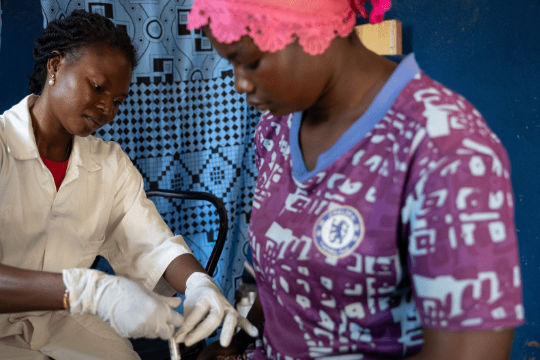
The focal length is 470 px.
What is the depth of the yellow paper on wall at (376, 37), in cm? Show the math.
Opposite edges: (355, 29), (402, 29)
Actual size: about 18.9 cm
Apparent size = 402 - 355 = 47 px
Depth = focal length * actual size / apparent size = 470 * 18.9 / 47 = 189.0 cm
